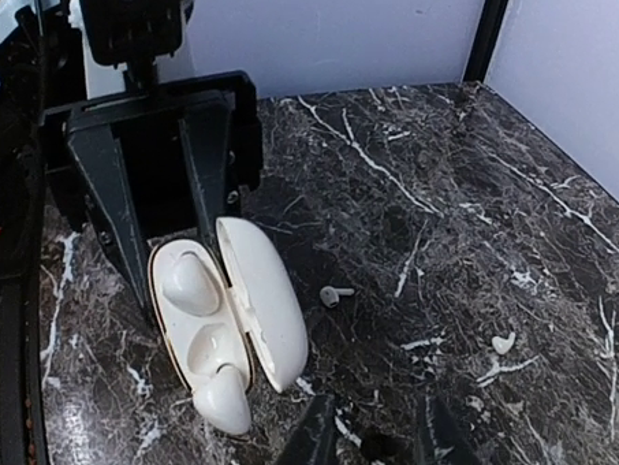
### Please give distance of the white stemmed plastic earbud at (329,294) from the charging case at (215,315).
0.281 metres.

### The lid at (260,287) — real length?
0.049 metres.

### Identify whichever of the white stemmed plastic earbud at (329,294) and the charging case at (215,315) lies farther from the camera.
The white stemmed plastic earbud.

